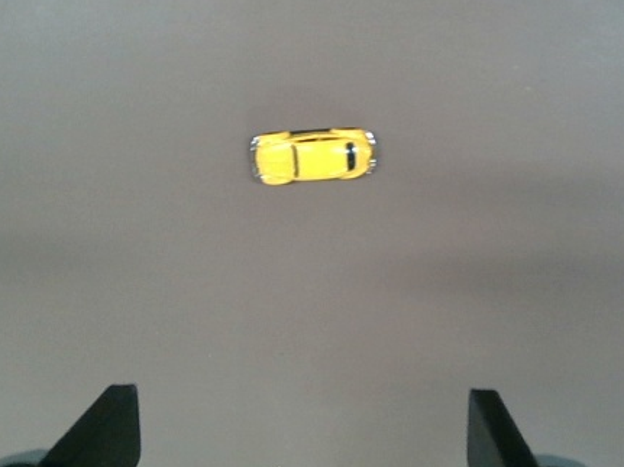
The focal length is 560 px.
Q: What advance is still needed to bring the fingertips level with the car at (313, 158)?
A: 34.2 cm
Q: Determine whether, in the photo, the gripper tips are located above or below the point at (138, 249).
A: below
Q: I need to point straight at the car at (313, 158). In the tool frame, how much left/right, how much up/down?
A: left: 1.4 cm / up: 5.5 cm
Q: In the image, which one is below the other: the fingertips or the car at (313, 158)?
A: the fingertips
